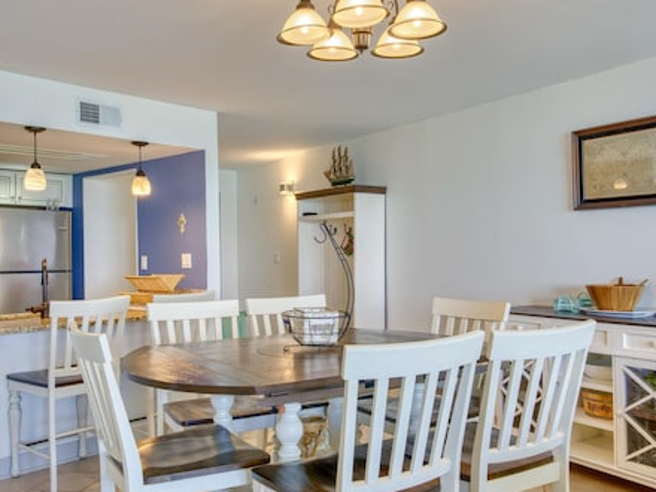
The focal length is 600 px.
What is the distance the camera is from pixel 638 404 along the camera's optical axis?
2905 mm

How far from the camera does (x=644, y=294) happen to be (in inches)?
131

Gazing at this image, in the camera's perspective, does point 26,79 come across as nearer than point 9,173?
Yes

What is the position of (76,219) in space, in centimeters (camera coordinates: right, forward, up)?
(-242, 577, 25)

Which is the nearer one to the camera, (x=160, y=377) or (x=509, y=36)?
(x=160, y=377)

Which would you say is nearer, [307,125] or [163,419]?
[163,419]

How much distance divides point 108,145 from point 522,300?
3.03 metres

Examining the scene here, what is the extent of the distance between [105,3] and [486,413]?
6.99ft

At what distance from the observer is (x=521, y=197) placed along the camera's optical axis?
13.1ft

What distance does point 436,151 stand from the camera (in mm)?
4643

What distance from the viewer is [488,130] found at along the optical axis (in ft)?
13.8

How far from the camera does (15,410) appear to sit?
3307mm

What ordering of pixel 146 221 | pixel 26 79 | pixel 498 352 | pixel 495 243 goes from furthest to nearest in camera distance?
1. pixel 146 221
2. pixel 495 243
3. pixel 26 79
4. pixel 498 352

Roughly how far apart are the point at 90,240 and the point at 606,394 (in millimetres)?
4618

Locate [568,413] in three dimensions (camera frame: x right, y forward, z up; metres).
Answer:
(0.78, 1.96, -0.54)

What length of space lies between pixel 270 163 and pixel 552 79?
11.6 feet

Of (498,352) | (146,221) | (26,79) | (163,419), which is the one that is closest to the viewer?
(498,352)

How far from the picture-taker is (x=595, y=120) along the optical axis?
3.58 m

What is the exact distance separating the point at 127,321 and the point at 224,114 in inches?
64.8

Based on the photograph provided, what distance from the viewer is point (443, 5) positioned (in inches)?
99.7

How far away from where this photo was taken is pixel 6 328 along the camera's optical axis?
3.32 metres

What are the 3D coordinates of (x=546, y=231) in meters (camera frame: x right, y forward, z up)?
(1.39, 3.85, 0.09)

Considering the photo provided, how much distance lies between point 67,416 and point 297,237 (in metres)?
2.78
